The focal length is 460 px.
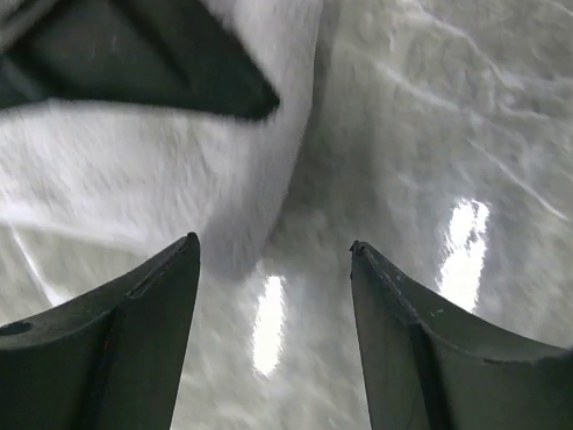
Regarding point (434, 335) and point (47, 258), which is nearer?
point (434, 335)

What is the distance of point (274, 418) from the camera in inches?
8.77

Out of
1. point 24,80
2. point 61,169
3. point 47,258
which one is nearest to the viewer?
point 24,80

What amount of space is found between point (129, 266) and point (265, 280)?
0.069 meters

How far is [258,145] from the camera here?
0.636 feet

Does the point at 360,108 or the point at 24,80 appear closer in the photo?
the point at 24,80

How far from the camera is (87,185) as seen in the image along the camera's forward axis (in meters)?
0.212

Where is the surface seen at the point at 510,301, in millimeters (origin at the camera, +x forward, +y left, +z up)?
(196, -97, -37)

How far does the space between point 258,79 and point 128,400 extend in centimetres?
11.8

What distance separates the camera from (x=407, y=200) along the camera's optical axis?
0.198m

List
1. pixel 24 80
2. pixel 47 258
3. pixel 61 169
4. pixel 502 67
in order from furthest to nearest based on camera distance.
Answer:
pixel 47 258 → pixel 61 169 → pixel 502 67 → pixel 24 80

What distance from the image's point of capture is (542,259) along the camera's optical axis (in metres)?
0.192

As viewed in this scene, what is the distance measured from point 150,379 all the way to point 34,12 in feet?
0.365

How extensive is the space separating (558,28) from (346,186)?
107mm

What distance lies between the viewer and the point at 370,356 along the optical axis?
11.8cm

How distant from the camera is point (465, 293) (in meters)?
0.199

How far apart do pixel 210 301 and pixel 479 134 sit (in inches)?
5.65

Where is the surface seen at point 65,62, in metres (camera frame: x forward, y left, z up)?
(0.148, 0.073, 0.050)

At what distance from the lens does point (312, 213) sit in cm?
20.7

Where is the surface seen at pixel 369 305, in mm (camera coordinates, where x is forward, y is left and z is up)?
(120, -22, -23)

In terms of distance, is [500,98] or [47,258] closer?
[500,98]

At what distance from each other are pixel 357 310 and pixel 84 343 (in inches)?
3.45

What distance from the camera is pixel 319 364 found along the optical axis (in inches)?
8.48
